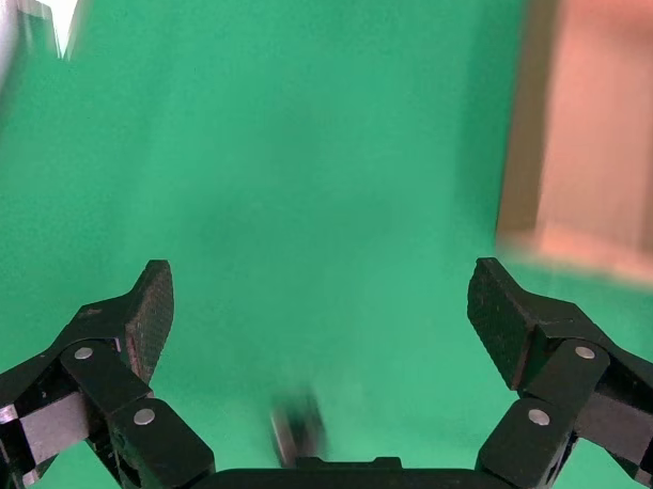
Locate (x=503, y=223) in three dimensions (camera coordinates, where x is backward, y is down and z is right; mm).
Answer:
(-371, -16, 136)

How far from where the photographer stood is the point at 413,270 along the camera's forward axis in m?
0.357

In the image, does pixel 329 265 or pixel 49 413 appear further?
pixel 329 265

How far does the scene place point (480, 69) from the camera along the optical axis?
38.3 centimetres

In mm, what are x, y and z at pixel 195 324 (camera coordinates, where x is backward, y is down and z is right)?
(-308, 54, -89)

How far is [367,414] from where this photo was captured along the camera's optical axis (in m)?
0.343

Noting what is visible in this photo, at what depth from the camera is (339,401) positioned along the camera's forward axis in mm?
337

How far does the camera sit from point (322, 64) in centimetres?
34.2

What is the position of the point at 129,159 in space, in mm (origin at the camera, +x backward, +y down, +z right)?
(-299, -56, -130)

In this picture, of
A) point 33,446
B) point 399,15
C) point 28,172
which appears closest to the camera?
point 33,446

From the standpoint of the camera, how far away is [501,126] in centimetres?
38.6

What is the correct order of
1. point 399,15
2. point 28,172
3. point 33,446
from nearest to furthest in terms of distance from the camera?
1. point 33,446
2. point 28,172
3. point 399,15

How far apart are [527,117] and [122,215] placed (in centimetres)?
31.0

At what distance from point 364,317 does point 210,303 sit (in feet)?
0.370

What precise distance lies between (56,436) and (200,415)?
23.2 cm

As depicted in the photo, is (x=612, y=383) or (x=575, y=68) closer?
(x=612, y=383)

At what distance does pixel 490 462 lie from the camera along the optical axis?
73mm

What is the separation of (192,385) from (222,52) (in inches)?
9.06

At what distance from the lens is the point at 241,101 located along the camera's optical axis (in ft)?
1.058

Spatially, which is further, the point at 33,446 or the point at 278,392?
the point at 278,392

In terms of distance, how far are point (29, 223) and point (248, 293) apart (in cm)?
14.7

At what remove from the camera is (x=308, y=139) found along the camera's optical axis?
0.336 m

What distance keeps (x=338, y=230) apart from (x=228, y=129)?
4.13 inches
